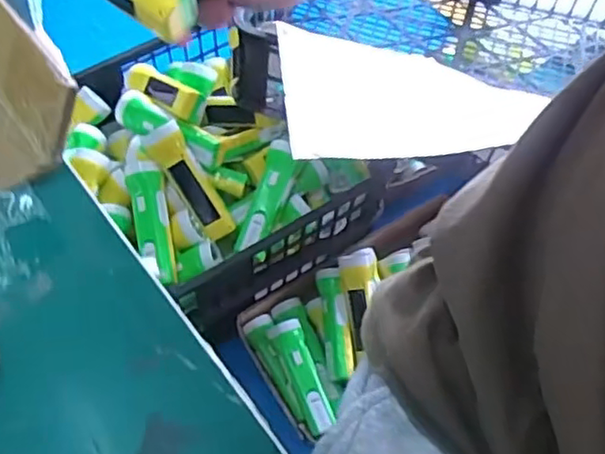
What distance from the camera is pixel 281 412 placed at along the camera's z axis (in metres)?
0.905

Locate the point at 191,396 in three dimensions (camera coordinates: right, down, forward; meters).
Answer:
(-0.044, 0.067, 0.250)

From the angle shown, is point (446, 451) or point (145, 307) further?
point (446, 451)

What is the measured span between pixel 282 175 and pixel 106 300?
2.038ft

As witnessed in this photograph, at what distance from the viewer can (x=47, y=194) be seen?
29.2cm

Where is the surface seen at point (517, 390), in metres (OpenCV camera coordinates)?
(0.096, 0.073, 0.284)

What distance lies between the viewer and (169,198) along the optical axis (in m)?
0.844

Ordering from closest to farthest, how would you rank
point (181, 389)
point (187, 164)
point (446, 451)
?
point (181, 389) → point (446, 451) → point (187, 164)

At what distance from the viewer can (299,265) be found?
943 mm

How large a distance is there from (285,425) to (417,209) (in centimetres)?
40.1

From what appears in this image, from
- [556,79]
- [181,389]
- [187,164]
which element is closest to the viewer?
[181,389]

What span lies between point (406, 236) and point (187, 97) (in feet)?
1.409

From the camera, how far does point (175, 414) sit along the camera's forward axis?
246 millimetres

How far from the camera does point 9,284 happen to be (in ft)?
0.880

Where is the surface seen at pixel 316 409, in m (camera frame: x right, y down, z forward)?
(0.020, 0.259, 0.895)

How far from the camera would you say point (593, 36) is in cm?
99.5

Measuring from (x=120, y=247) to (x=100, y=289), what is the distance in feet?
0.070

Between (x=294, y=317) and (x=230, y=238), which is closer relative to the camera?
(x=230, y=238)

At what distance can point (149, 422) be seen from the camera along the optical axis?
0.244 metres

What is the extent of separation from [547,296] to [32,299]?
21.6cm

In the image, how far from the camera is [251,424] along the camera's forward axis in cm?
24.7

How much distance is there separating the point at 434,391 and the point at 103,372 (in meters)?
0.161

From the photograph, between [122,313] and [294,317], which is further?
[294,317]
